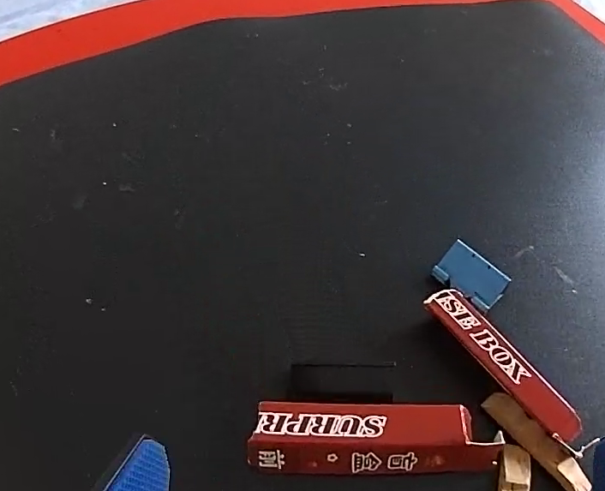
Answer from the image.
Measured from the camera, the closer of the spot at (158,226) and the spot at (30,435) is the spot at (30,435).
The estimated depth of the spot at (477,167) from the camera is 29.1 cm.
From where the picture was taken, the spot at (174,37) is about 36.1 cm away.
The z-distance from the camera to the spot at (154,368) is 20.6 cm.
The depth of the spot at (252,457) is 17.8 cm.
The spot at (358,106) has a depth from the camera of 31.8 cm.
